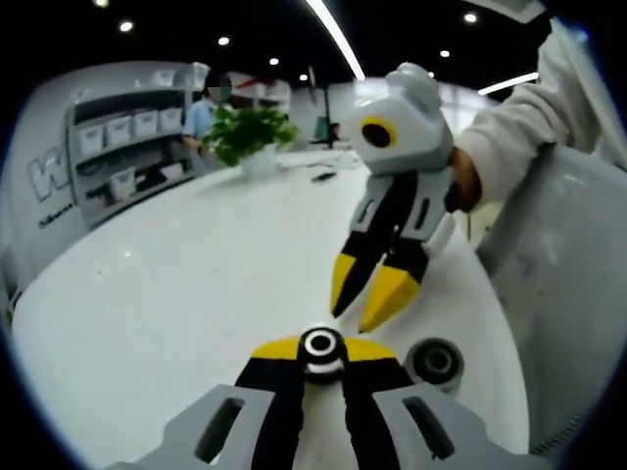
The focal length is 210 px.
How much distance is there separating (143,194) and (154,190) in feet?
0.463

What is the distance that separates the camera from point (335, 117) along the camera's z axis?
4.037 metres

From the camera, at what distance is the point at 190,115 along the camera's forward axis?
1125 millimetres

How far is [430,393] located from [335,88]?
5.106 metres

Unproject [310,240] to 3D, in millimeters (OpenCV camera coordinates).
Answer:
(-11, 0, 285)

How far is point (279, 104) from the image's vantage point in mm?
3669

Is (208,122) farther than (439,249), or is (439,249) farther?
(208,122)

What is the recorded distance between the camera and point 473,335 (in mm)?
123

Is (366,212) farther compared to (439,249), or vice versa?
(366,212)

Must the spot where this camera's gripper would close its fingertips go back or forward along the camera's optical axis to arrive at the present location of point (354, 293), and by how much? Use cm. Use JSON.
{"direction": "forward", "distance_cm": 4.3}

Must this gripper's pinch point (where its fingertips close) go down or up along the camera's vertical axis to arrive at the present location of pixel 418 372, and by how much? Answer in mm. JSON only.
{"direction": "down", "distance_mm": 20}

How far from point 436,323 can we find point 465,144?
0.176m

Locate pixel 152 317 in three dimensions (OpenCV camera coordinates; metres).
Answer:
(-0.174, 0.082, 0.156)

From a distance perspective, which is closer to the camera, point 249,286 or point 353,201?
point 249,286

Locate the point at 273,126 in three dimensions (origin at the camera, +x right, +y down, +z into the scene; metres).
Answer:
(-0.153, -0.395, 0.639)

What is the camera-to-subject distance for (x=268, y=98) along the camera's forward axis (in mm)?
3279

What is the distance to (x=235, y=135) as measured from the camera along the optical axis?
62.6 centimetres

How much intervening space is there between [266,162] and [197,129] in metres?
0.983

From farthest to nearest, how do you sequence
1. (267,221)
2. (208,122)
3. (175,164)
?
(175,164), (208,122), (267,221)

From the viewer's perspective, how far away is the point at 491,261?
21.0 cm

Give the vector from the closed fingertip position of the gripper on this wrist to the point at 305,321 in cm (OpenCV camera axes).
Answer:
(-1.4, 0.8, 4.6)

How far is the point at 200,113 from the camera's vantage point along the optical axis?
114.6 centimetres

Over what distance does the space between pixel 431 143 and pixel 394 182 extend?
52 millimetres

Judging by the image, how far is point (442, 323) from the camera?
0.467 ft

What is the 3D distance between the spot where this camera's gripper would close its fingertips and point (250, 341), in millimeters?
67

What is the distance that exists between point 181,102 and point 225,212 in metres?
2.571

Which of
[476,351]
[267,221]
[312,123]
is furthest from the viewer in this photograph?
[312,123]
